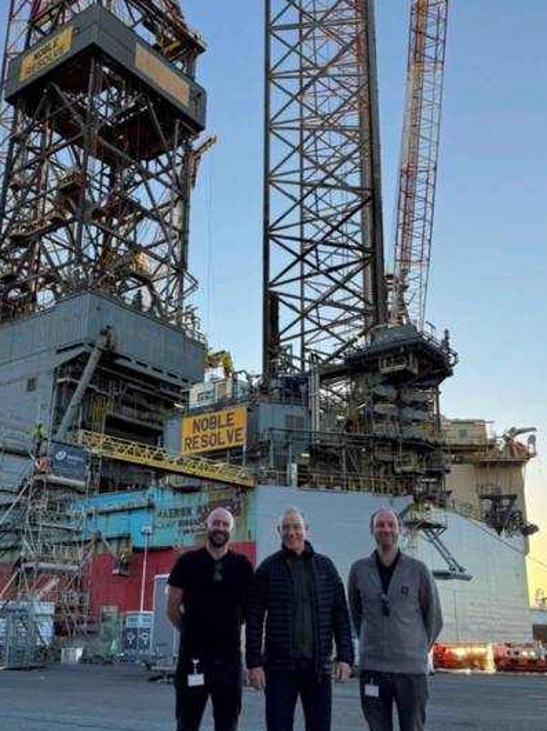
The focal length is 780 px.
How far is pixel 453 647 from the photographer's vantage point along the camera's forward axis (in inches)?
1193

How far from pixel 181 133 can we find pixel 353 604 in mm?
61170

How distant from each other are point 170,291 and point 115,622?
92.0ft

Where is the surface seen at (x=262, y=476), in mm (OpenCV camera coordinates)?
(-579, 5763, 40045)

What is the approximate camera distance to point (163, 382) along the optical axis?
53618 millimetres

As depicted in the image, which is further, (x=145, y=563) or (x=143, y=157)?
(x=143, y=157)

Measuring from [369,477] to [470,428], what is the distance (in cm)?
2420

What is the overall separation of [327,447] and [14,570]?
17707 mm

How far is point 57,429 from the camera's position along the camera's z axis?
4727 cm

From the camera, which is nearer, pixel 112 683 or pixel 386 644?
pixel 386 644

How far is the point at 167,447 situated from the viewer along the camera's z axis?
152 feet

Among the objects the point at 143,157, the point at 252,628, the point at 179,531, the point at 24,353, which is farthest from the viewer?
the point at 143,157

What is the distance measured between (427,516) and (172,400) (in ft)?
67.5

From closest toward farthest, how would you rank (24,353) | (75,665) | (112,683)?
(112,683), (75,665), (24,353)

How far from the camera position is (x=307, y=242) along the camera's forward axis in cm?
5402

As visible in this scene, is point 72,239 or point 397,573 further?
point 72,239

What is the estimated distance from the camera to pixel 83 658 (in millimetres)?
31768

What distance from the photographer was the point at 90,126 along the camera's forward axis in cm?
5397

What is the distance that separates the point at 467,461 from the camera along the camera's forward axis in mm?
62396

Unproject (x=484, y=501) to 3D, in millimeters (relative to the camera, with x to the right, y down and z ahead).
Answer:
(16357, 10567, 60401)

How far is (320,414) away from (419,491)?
23.5 feet

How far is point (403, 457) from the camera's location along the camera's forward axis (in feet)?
141

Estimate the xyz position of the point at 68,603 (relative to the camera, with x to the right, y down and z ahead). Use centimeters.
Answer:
(-953, 1103, 3545)
